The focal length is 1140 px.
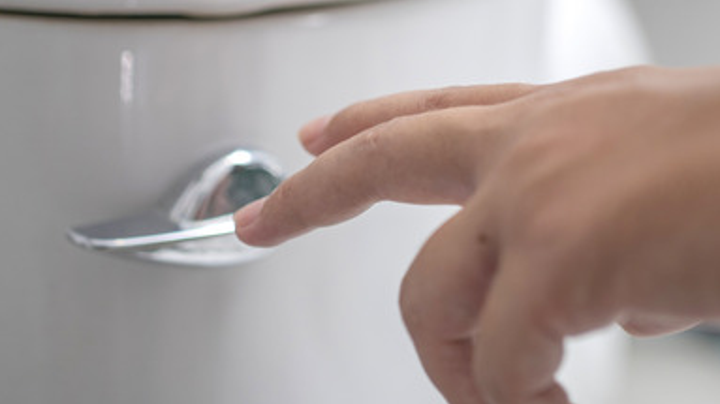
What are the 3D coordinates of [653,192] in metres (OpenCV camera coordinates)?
(0.06, 0.00, 0.23)

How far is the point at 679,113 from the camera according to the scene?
24 cm

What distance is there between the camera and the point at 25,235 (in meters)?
0.37

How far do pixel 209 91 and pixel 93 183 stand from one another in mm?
46

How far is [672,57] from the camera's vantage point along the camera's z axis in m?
1.18

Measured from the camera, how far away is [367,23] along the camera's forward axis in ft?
1.28

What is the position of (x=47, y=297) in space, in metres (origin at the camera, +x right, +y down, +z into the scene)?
(-0.10, 0.03, 0.38)

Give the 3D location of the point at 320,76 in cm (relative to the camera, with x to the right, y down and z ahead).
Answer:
(-1, -4, 38)

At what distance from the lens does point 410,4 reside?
0.41 meters

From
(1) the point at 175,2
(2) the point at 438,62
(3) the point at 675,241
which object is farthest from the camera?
(2) the point at 438,62

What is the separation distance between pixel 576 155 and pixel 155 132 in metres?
0.16

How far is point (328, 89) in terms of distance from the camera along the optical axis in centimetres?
39

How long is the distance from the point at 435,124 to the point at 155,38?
4.4 inches

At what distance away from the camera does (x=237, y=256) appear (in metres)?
0.36

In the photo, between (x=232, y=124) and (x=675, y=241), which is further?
(x=232, y=124)

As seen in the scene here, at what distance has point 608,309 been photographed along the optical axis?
24 cm

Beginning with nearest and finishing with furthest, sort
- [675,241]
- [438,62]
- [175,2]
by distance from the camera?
[675,241] < [175,2] < [438,62]

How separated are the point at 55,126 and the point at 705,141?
21 cm

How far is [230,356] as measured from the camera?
39cm

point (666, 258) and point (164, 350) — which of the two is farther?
point (164, 350)

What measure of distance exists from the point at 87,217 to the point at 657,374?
719 mm

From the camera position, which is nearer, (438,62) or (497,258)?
(497,258)

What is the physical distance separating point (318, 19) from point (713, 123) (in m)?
0.17
